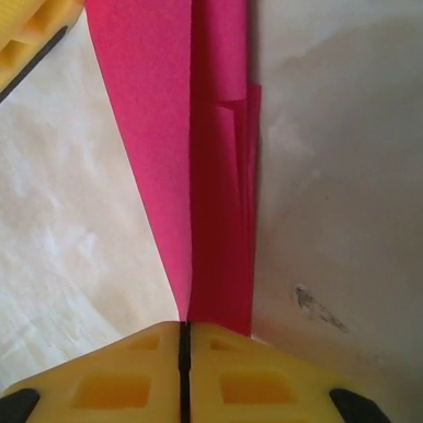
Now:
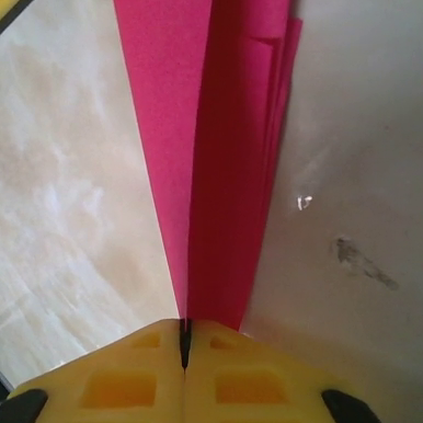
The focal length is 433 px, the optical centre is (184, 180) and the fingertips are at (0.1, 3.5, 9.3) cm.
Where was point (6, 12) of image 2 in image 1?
[3, 88]
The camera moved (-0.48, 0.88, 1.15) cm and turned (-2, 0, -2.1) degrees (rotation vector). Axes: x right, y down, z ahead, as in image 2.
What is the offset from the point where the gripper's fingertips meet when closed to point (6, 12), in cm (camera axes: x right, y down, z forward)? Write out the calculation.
Same point in image 1: (3, 88)
Lens distortion: small
Without the rotation = (3, 88) rotated by (2, 0, 2.1) degrees = (5, 65)
Disparity in y = 65 − 12 = 53 px
Pixels from centre = 65 − 180 = -115 px
Depth = (focal length × move down − pixels from centre × move ahead) ÷ disparity = (433 × 0.88 − (-115) × 1.15) ÷ 53 = (381.04 − (-132.25)) ÷ 53 = 513.29 ÷ 53 = 9.7 cm
Right of the camera = (x − centre x) × depth ÷ focal length = (6 − 184) × 9.7 ÷ 433 = -4.0 cm
Down from the camera = (y − centre y) × depth ÷ focal length = (12 − 180) × 9.7 ÷ 433 = -3.8 cm
Offset = (right, down, depth) − fingertips = (-4.0, -3.8, 9.7) − (0.1, 3.5, 9.3) = (-4.1, -7.3, 0.4) cm
Between the fingers? no
